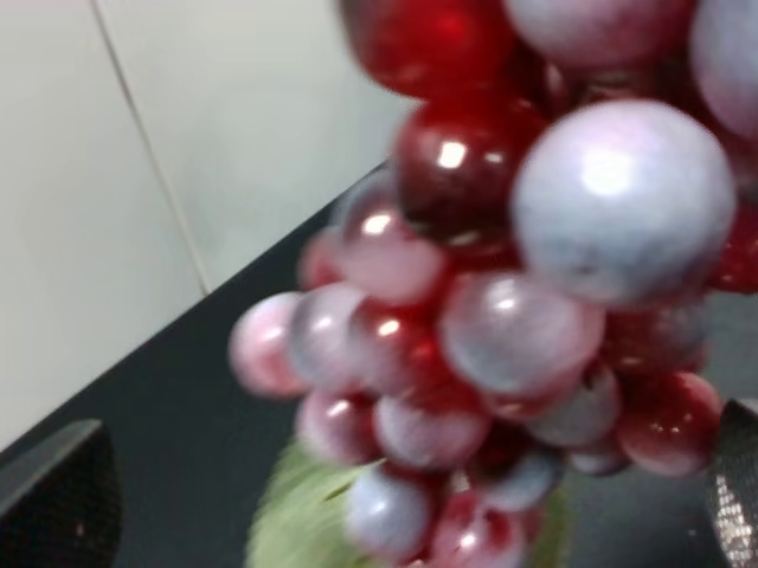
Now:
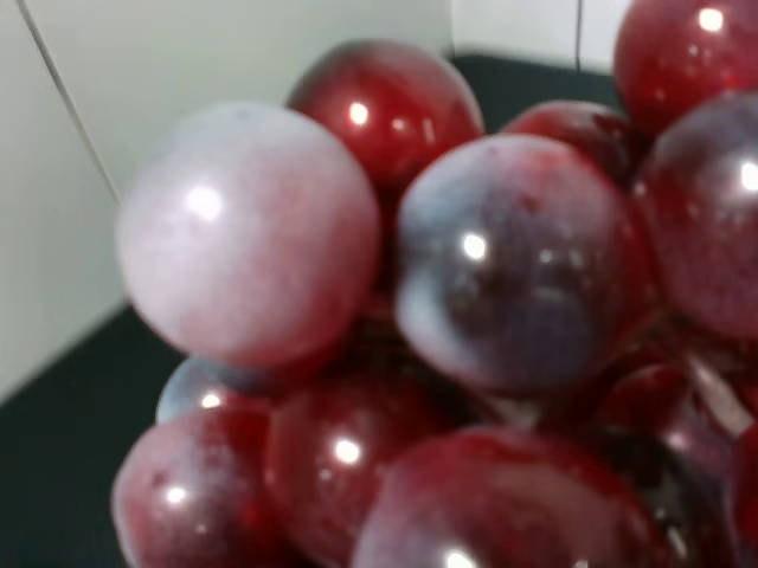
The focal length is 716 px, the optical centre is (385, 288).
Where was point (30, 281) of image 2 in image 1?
[93, 303]
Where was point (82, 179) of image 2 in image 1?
[148, 209]
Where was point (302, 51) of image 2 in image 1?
[358, 93]
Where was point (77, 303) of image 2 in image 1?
[135, 327]
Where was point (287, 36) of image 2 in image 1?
[344, 78]
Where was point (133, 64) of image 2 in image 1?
[201, 103]
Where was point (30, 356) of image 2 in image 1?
[88, 376]
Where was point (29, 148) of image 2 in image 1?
[101, 179]
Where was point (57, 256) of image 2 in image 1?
[120, 281]
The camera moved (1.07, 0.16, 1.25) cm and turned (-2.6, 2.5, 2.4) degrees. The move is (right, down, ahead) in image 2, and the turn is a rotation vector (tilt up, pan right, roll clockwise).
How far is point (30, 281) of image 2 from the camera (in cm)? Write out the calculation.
Same point in image 1: (93, 303)
Lens distortion: small
Corrected for the turn = (93, 303) rotated by (2.6, -2.5, -2.4) degrees = (56, 284)
Parallax in x = 56 - 30 = 26 px
Pixels from centre = 56 - 385 = -329 px
Depth = (focal length · move right - pixels from centre · move ahead) / parallax = (716 · 1.07 - (-329) · 1.25) / 26 = (766.12 - (-411.25)) / 26 = 1177.37 / 26 = 45.3 cm
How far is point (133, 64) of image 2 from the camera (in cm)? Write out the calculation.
Same point in image 1: (201, 103)
Lens distortion: small
Corrected for the turn = (201, 103) rotated by (2.6, -2.5, -2.4) degrees = (156, 74)
Parallax in x = 156 - 133 = 23 px
Pixels from centre = 156 - 385 = -229 px
Depth = (focal length · move right - pixels from centre · move ahead) / parallax = (716 · 1.07 - (-229) · 1.25) / 23 = (766.12 - (-286.25)) / 23 = 1052.37 / 23 = 45.8 cm
